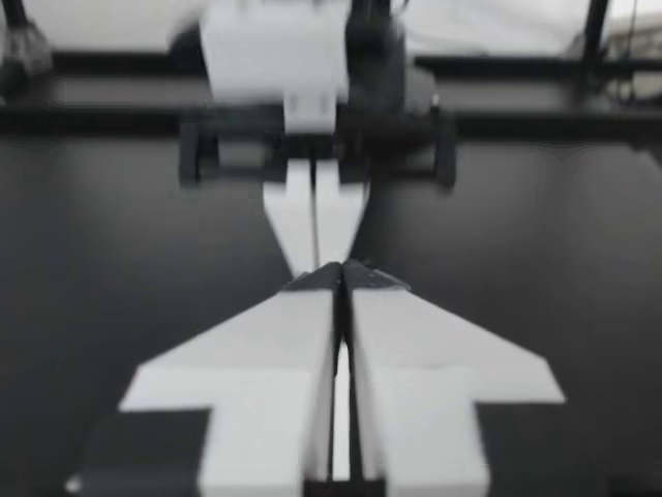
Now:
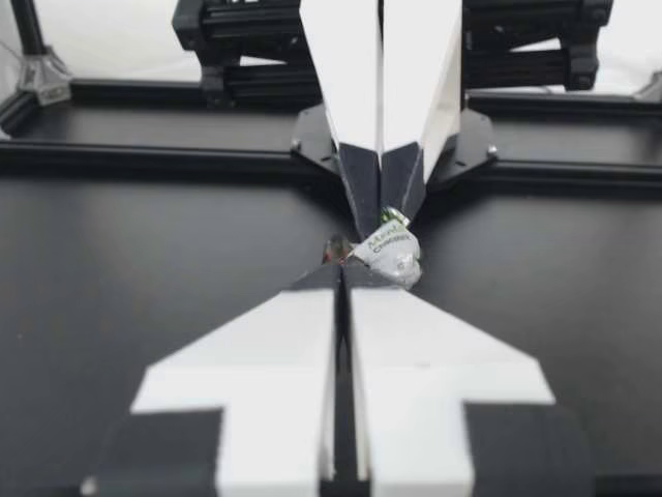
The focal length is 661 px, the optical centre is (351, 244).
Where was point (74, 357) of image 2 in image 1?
[88, 277]
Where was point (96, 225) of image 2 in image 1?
[92, 175]
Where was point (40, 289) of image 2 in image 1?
[51, 227]
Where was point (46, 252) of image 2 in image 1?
[50, 197]
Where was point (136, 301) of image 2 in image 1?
[135, 233]
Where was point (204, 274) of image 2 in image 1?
[191, 211]
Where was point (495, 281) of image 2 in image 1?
[437, 207]
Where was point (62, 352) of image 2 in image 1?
[77, 274]
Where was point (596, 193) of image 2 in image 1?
[523, 136]
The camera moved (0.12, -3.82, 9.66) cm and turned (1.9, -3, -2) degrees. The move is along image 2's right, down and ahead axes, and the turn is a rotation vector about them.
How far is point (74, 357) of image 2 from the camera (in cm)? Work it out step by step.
In image 1: (88, 277)
Lens distortion: small
Without the rotation = (88, 277) rotated by (-1.9, 3, 2) degrees = (125, 290)
Disparity in y = 290 - 357 = -67 px
Pixels from centre = 290 - 244 = 46 px
Depth = (focal length * move down - pixels from centre * move ahead) / disparity = (661 * (-3.82) - 46 * 9.66) / (-67) = (-2525.02 - 444.36) / (-67) = -2969.38 / (-67) = 44.3 cm
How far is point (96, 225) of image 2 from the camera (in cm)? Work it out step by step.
In image 1: (92, 175)
Lens distortion: small
Without the rotation = (92, 175) rotated by (-1.9, 3, 2) degrees = (134, 190)
Disparity in x = 134 - 96 = 38 px
Pixels from centre = 134 - 351 = -217 px
Depth = (focal length * move right - pixels from centre * move ahead) / disparity = (661 * 0.12 - (-217) * 9.66) / 38 = (79.32 - (-2096.22)) / 38 = 2175.54 / 38 = 57.3 cm
